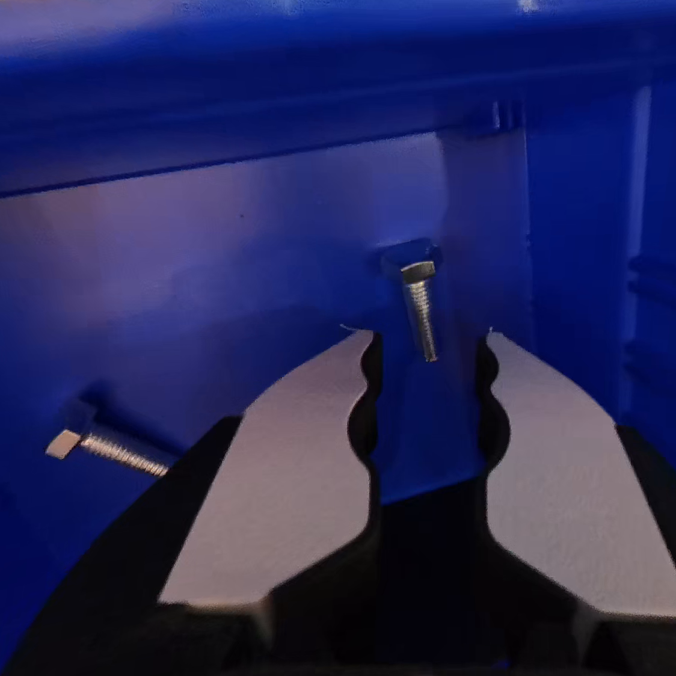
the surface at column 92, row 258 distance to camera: 15.2 cm.
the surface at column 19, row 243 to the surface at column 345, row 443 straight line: 11.2 cm.
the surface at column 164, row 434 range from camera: 17.4 cm.
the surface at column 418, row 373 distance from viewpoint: 17.1 cm.
